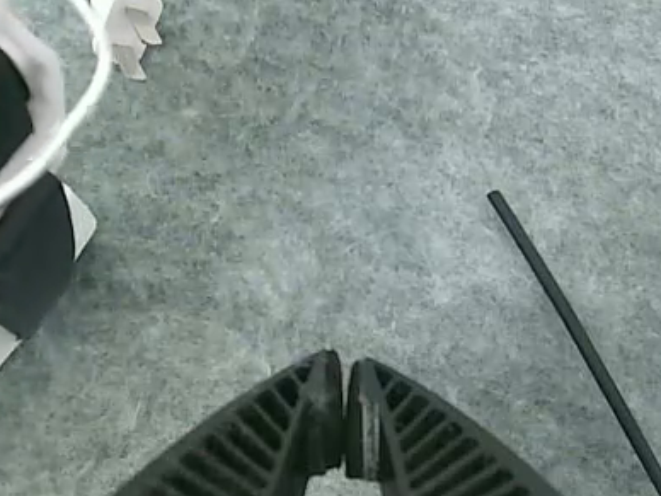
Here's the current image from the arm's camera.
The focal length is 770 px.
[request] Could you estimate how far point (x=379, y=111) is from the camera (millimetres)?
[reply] 243
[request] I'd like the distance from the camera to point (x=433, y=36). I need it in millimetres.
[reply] 255
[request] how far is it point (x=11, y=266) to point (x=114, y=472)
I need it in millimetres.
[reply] 75
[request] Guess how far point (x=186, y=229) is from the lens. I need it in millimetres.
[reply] 222
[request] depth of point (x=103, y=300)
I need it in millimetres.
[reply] 213
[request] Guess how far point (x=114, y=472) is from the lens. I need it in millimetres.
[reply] 198
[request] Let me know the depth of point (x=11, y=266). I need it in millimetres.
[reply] 145
